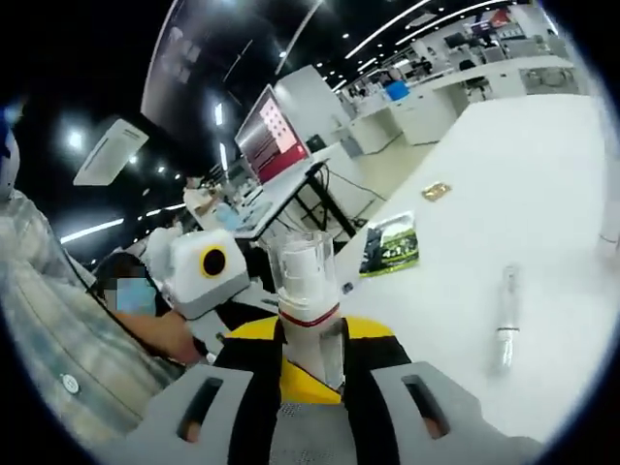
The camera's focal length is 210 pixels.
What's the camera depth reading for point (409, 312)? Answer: 24.0 cm
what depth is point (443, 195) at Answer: 36.5 cm
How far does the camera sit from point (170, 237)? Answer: 15.6 cm
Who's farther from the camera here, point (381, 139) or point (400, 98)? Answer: point (381, 139)
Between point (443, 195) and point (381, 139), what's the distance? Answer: 342.5 cm
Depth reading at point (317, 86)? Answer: 387.4 cm
